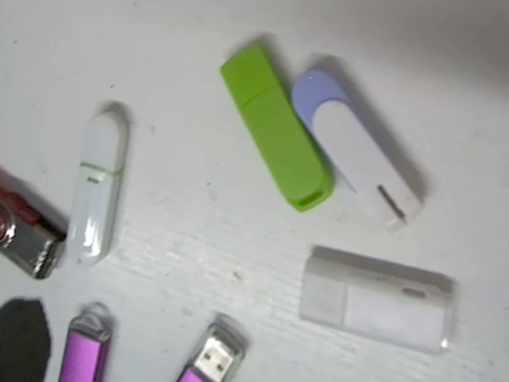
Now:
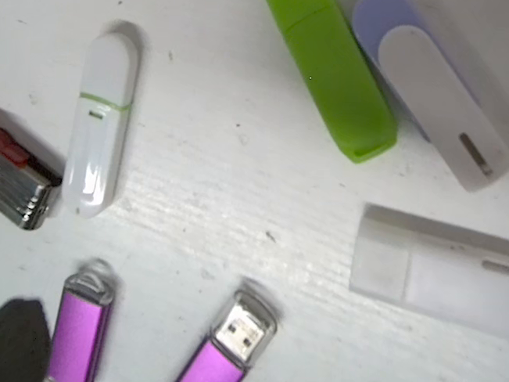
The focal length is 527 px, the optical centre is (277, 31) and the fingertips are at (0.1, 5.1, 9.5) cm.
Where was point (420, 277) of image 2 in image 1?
[355, 305]
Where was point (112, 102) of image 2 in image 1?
[107, 168]
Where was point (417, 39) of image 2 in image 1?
[341, 110]
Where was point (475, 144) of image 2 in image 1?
[389, 193]
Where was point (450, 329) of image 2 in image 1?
[385, 349]
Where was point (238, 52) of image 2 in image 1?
[206, 124]
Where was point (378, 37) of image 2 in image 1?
[312, 110]
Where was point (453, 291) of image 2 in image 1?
[382, 315]
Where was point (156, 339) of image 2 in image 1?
[146, 370]
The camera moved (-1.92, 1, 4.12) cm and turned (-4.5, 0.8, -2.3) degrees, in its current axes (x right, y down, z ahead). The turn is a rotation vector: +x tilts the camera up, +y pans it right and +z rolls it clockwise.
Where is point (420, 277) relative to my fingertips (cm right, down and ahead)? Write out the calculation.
Match in image 1: (355, 305)
Lens distortion: small
Corrected for the turn = (355, 305) rotated by (4.5, -0.8, 2.3) degrees = (335, 257)
Parallax in x = 335 - 420 = -85 px
Pixels from centre = 335 - 277 = 58 px
Depth = (focal length * move right - pixels from centre * move ahead) / parallax = (527 * (-1.92) - 58 * 4.12) / (-85) = (-1011.84 - 238.96) / (-85) = -1250.8 / (-85) = 14.7 cm
Right of the camera: about 4.0 cm
Down from the camera: about 6.4 cm
Offset = (right, down, depth) - fingertips = (4.0, 6.4, 14.7) - (0.1, 5.1, 9.5) = (3.9, 1.3, 5.2) cm
Would closing now pinch that exact spot? no
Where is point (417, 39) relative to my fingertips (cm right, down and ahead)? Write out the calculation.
Match in image 1: (341, 110)
Lens distortion: small
Corrected for the turn = (341, 110) rotated by (4.5, -0.8, 2.3) degrees = (331, 70)
Parallax in x = 331 - 417 = -86 px
Pixels from centre = 331 - 277 = 54 px
Depth = (focal length * move right - pixels from centre * move ahead) / parallax = (527 * (-1.92) - 54 * 4.12) / (-86) = (-1011.84 - 222.48) / (-86) = -1234.32 / (-86) = 14.4 cm
Right of the camera = (x - centre x) * depth / focal length = (417 - 277) * 14.4 / 527 = 3.8 cm
Down from the camera = (y - centre y) * depth / focal length = (39 - 31) * 14.4 / 527 = 0.2 cm
Offset = (right, down, depth) - fingertips = (3.8, 0.2, 14.4) - (0.1, 5.1, 9.5) = (3.7, -4.9, 4.9) cm
Would closing now pinch that exact spot? no
